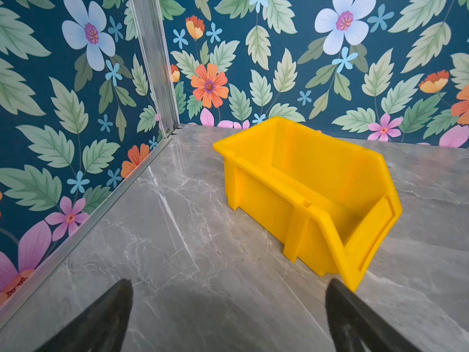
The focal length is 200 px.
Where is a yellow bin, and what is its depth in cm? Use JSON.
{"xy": [310, 184], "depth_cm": 28.5}
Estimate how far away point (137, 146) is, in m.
0.403
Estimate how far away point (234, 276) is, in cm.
19.7
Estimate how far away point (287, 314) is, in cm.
17.0
